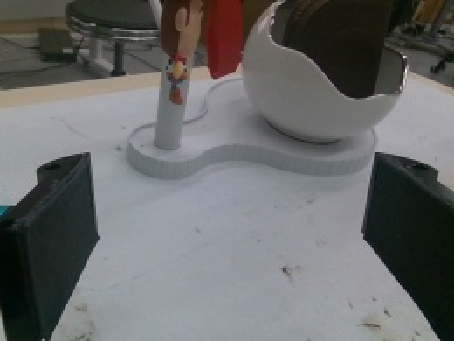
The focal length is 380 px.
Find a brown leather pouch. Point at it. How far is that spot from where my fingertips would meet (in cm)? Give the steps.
Where the fingertips would meet: at (232, 194), depth ≈ 11.2 cm
Brown leather pouch: at (339, 18), depth ≈ 29.4 cm
Ahead = object depth − fingertip depth = 29.4 − 11.2 = 18.2 cm
Right of the fingertips ≈ 10.2 cm
Down from the fingertips ≈ -12.7 cm
Total distance = √(ahead² + right² + down²) = √(18.2² + 10.2² + (-12.7)²) = 24.4 cm
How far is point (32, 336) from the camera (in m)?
0.07
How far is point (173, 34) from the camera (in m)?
0.20
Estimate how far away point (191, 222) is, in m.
0.24
